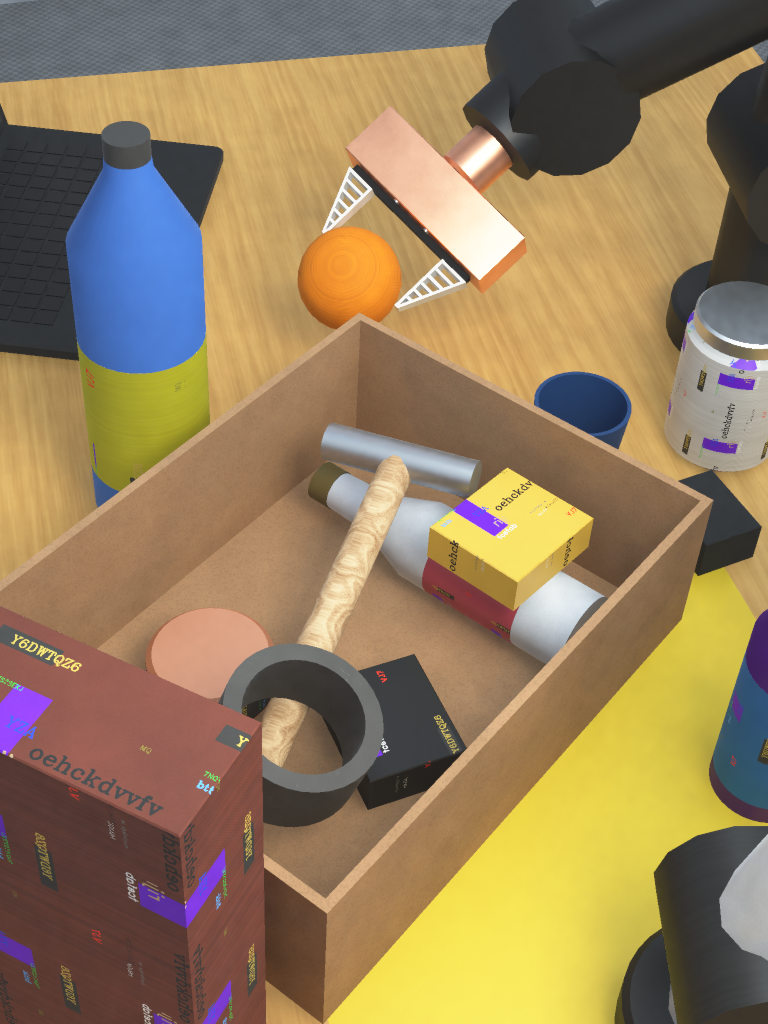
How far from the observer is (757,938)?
801 mm

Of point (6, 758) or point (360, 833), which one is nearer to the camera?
point (6, 758)

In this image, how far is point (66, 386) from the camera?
50.91 inches

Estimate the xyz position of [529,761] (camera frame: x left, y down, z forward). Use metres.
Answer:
(-0.091, 0.156, 1.003)

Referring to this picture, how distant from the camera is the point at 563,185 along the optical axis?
1.527 metres

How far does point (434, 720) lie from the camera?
40.55 inches

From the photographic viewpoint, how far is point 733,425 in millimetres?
1214

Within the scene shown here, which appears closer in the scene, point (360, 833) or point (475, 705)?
point (360, 833)

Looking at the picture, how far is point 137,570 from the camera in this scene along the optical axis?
3.587ft

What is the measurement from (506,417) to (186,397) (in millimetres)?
225

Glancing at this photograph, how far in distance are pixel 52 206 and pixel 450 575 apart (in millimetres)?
580

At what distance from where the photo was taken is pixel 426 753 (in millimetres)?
1011

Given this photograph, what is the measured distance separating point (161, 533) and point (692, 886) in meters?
0.440

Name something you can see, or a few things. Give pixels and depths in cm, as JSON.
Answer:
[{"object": "bottle", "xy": [137, 314], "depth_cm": 103.6}, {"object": "hammer", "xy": [362, 545], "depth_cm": 106.9}]

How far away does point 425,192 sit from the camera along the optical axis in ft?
4.124

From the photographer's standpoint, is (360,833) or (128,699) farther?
(360,833)

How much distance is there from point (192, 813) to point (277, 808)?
0.282m

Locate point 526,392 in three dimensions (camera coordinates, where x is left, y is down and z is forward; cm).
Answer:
(-11.6, -9.8, 131.3)
